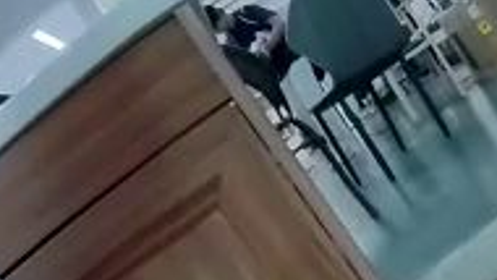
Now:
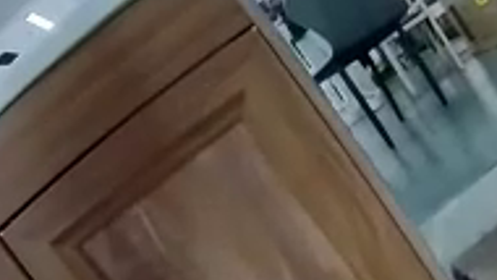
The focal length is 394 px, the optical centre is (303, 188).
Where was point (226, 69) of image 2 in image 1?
[203, 147]
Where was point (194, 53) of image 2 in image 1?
[165, 131]
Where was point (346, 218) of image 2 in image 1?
out of view
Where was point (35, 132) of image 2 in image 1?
out of view
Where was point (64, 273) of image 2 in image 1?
out of view
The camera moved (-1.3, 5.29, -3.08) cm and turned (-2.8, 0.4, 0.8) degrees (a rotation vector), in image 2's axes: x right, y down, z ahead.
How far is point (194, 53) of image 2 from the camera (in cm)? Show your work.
Match in image 1: (165, 131)
Lens distortion: too large to triangulate
Estimated depth ≈ 28.7 cm
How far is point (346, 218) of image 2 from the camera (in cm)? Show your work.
Match in image 1: out of view, so can't triangulate
Estimated depth ≈ 30.9 cm
